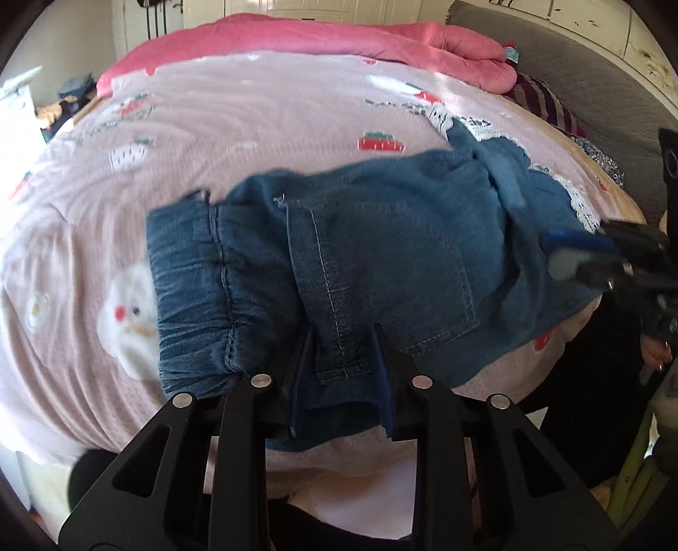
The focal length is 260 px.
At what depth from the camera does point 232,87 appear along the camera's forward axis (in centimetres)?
34.0

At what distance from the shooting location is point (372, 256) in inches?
5.49

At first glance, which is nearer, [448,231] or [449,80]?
[448,231]

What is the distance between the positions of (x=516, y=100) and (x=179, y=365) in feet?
4.355

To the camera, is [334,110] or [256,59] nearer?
[334,110]

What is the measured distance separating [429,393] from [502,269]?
0.440 ft

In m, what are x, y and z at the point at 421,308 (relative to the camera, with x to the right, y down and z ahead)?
(0.045, 0.021, 0.135)

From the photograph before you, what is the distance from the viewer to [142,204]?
0.169m

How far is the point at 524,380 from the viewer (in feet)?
0.533

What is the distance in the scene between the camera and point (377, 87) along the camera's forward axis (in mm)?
393

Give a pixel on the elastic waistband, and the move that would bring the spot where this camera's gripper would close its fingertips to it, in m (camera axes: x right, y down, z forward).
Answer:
(191, 297), offset (-0.059, -0.024, -0.037)

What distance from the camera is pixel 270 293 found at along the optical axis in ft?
0.349

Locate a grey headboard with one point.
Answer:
(572,76)

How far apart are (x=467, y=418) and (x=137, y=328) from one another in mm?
166

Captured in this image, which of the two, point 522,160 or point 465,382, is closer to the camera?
point 465,382

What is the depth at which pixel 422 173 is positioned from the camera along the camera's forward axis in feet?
0.613

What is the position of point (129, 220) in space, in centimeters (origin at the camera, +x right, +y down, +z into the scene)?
(-16.8, -4.0, 15.7)

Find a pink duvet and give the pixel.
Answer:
(339, 43)

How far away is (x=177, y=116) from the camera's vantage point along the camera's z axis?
271 mm

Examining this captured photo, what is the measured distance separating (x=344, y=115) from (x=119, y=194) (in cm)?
28.4
